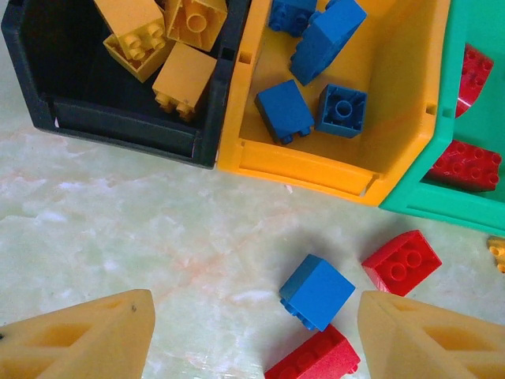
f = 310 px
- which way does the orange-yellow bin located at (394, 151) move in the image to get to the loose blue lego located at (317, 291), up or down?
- Down
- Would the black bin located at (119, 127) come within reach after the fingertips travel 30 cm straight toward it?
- Yes
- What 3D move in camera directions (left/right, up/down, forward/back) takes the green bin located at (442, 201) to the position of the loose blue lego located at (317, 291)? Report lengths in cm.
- Left by 8.9 cm / down by 6.1 cm / back by 0.6 cm
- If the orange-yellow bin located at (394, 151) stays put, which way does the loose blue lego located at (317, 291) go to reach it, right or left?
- Right
